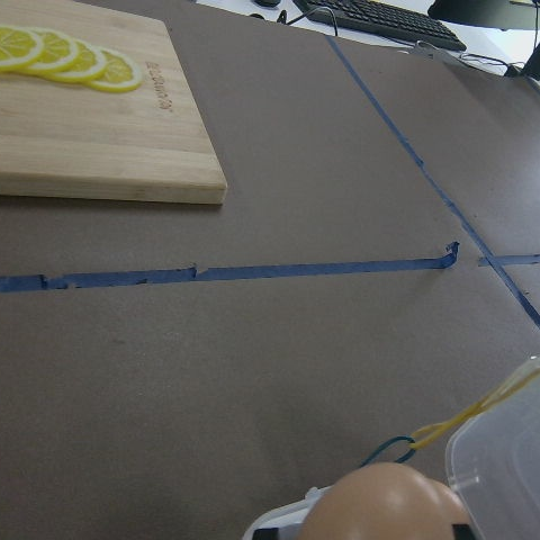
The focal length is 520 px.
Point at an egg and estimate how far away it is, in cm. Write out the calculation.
Position in the image: (384, 501)
Edges: (317, 501), (460, 501)
Size in the image = 460 - 317 = 143 px
Physical size ≈ 4.4 cm
Depth = focal length * physical size / size in the image = 520 * 4.4 / 143 = 16.0 cm
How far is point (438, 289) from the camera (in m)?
0.401
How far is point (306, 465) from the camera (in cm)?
25.9
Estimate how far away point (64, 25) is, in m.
0.419
